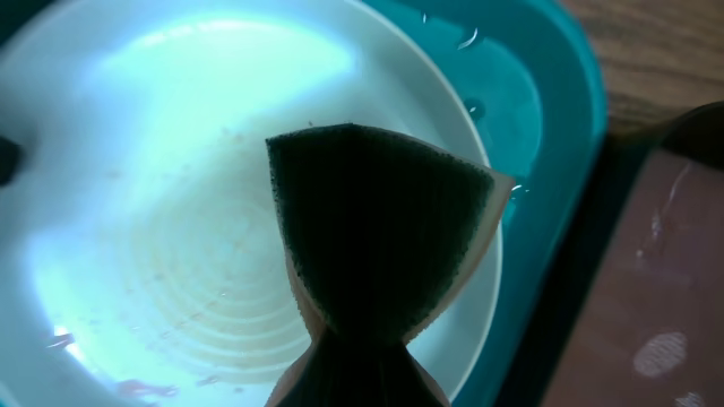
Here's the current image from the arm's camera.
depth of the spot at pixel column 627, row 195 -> It's roughly 4.2in from the lens.
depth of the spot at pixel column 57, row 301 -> It's roughly 5.8in from the lens.
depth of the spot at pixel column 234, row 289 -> It's roughly 5.7in from the lens.
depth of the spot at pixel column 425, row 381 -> It's roughly 2.5in from the lens.
